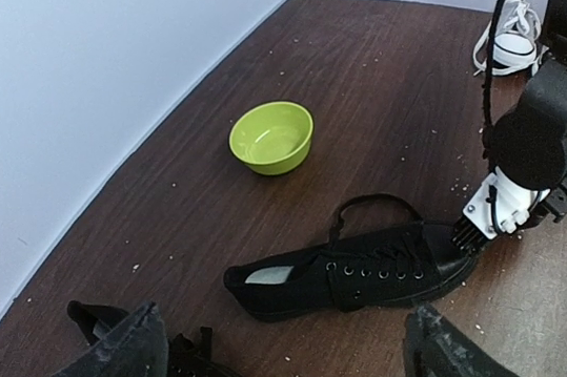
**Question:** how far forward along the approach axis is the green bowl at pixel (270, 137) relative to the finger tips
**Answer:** 40.5 cm

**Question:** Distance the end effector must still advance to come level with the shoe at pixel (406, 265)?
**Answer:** 16.3 cm

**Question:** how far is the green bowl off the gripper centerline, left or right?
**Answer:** left 2.1 cm

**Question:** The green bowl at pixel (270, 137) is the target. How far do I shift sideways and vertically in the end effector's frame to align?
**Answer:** left 2.1 cm, then down 11.7 cm

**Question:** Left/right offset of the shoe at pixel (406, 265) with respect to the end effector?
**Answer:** right 11.2 cm

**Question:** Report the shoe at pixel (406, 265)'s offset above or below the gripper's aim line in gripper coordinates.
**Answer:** down 13.9 cm

